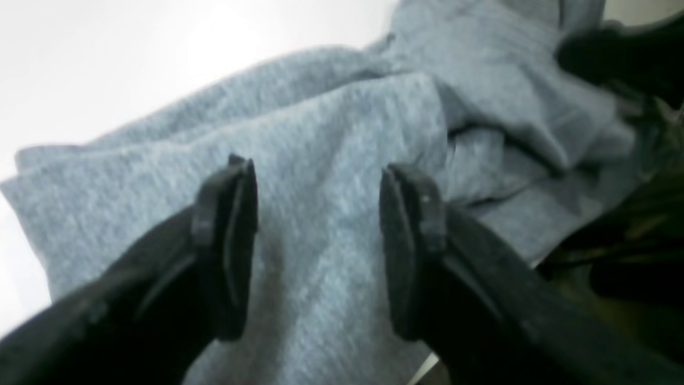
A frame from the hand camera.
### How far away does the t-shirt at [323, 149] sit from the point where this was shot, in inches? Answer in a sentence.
Measured from the camera, the t-shirt at [323, 149] is 6.8 in away.

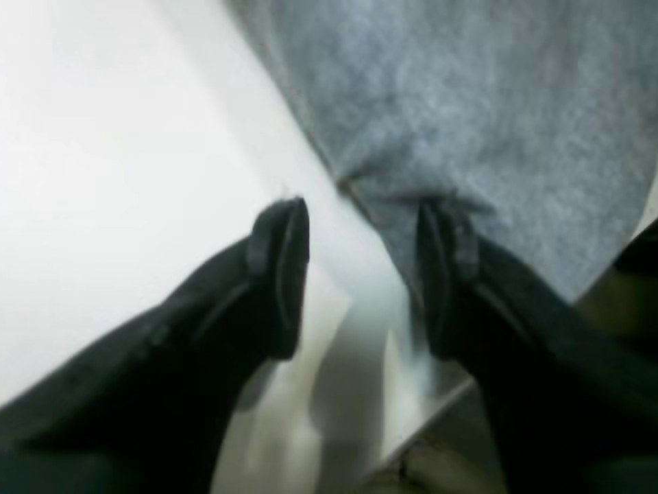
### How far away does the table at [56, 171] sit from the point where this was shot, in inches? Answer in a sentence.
Measured from the camera, the table at [56, 171] is 3.5 in away.

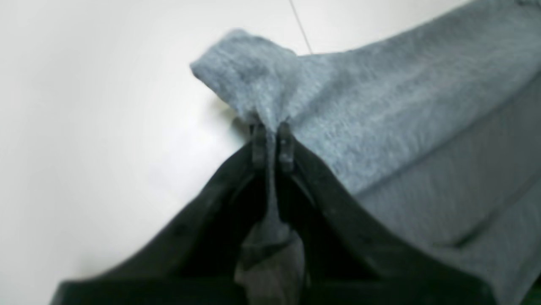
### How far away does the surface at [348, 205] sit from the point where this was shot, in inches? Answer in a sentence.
Measured from the camera, the surface at [348, 205] is 2.7 in away.

